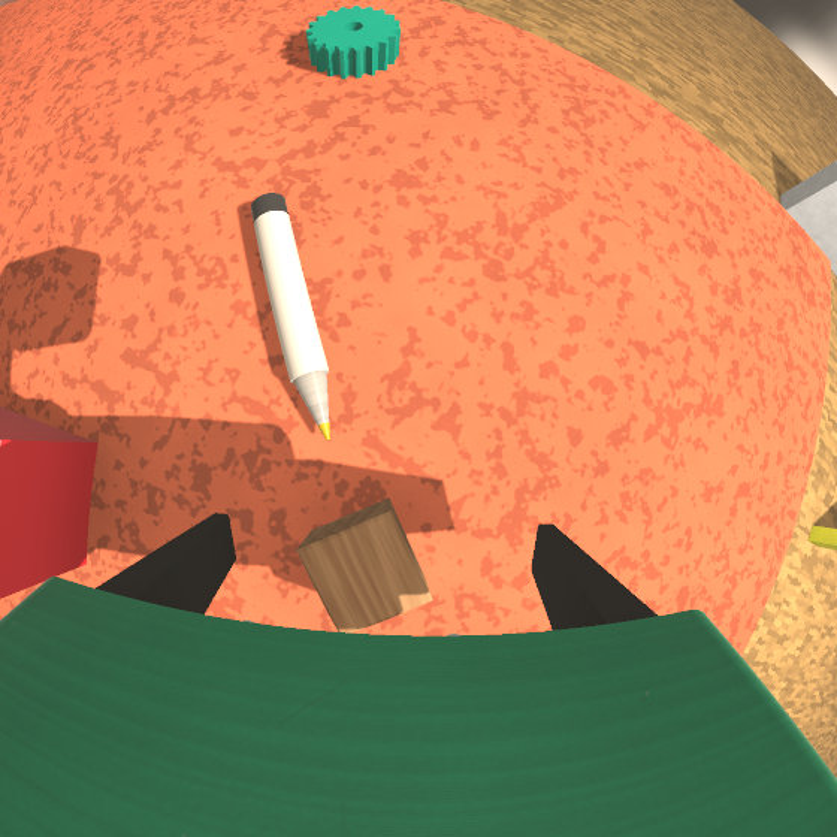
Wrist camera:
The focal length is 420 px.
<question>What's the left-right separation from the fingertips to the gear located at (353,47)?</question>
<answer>1.8 cm left</answer>
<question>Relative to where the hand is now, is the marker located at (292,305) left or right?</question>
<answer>left</answer>
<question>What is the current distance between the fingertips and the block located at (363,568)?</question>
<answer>about 0.9 cm</answer>
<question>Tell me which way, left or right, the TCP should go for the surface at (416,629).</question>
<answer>right</answer>
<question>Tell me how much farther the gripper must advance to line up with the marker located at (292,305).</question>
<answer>about 3.1 cm</answer>
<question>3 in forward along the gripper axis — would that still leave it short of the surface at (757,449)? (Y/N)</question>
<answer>N</answer>
